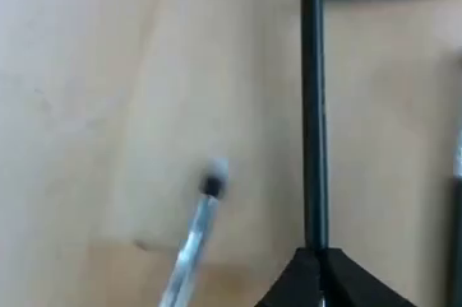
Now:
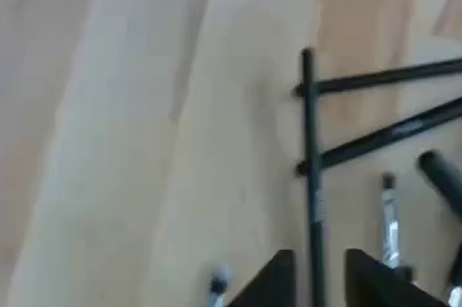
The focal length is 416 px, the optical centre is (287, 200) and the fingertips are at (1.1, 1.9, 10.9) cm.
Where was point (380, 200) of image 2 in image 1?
[459, 89]
